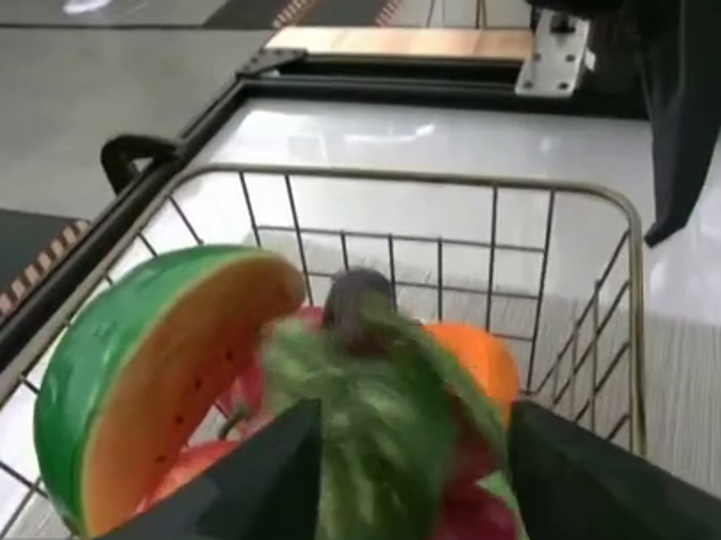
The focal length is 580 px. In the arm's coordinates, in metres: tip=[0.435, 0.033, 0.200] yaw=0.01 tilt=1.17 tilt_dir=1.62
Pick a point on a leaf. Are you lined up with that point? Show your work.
Leaf: at (379, 434)
Spot straight below the gripper: (421, 491)
Offset right in the image: about -0.009 m
Offset up in the image: about 0.007 m
Image right, in the arm's axes = (cos(yaw), sin(yaw)) = (cos(0.01), sin(0.01)) = (1.000, 0.010)
Image up, in the arm's axes = (-sin(yaw), cos(yaw)) = (-0.010, 1.000)
Move = offset right * image right + offset up * image up = -0.009 * (1.000, 0.010) + 0.007 * (-0.010, 1.000) = (-0.009, 0.007) m
Goal = tip + move = (0.435, 0.033) + (-0.009, 0.007) = (0.426, 0.040) m
Length of the move = sqrt((-0.009)^2 + 0.007^2) = 0.011 m
Lined up (within 0.02 m)? 0.011 < 0.02, so yes
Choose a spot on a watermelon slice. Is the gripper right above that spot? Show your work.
Watermelon slice: at (156, 390)
Spot straight below the gripper: (421, 491)
Offset right in the image: about -0.094 m
Offset up in the image: about 0.070 m
Image right, in the arm's axes = (cos(yaw), sin(yaw)) = (cos(0.01), sin(0.01)) = (1.000, 0.010)
Image up, in the arm's axes = (-sin(yaw), cos(yaw)) = (-0.010, 1.000)
Move = offset right * image right + offset up * image up = -0.094 * (1.000, 0.010) + 0.070 * (-0.010, 1.000) = (-0.095, 0.069) m
Goal = tip + move = (0.435, 0.033) + (-0.095, 0.069) = (0.340, 0.102) m
Length of the move = sqrt((-0.095)^2 + 0.069^2) = 0.117 m
Lined up (within 0.02 m)? 0.117 >= 0.02, so no
